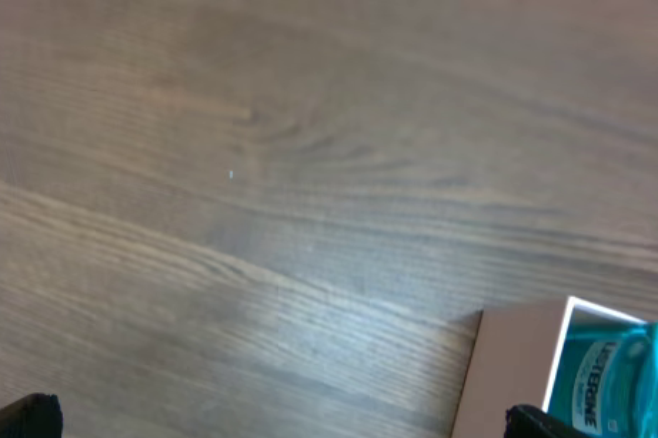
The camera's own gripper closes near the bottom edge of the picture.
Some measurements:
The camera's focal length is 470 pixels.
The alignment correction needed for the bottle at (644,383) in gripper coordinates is 18.0 cm to the right and 8.2 cm down.
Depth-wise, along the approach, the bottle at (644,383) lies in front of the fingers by 10.5 cm.
